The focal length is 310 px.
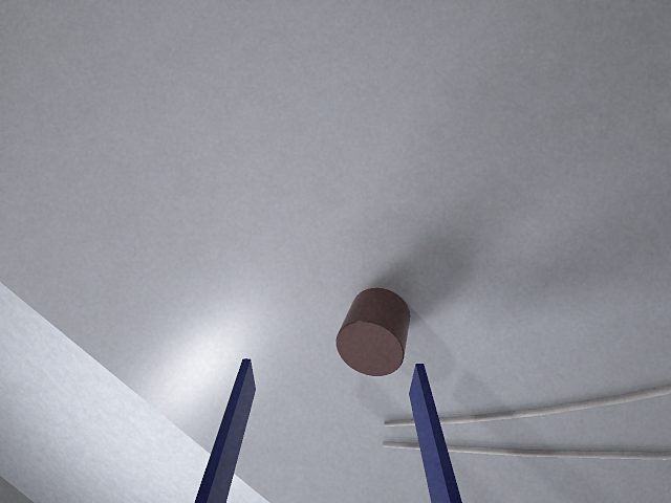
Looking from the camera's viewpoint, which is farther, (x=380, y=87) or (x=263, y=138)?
(x=263, y=138)

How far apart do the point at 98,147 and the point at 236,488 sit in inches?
75.79

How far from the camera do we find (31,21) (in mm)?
155

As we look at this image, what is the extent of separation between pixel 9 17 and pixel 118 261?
0.448 ft

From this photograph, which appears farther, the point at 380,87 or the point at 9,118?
the point at 9,118

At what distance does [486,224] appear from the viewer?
12.8 cm

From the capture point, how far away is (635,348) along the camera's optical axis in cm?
13.0

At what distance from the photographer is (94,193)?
19.0cm

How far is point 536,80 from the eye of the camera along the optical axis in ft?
0.345

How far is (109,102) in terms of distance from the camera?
0.160 metres

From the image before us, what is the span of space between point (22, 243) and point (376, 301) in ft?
0.889

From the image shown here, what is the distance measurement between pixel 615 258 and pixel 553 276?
2.1cm

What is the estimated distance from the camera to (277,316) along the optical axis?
185 millimetres

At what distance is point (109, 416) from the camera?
1.693 meters

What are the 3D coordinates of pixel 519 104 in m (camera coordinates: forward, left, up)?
(0.109, -0.064, 0.051)

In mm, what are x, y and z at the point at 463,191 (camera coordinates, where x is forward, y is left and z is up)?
(126, -52, 24)

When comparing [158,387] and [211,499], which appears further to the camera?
[158,387]
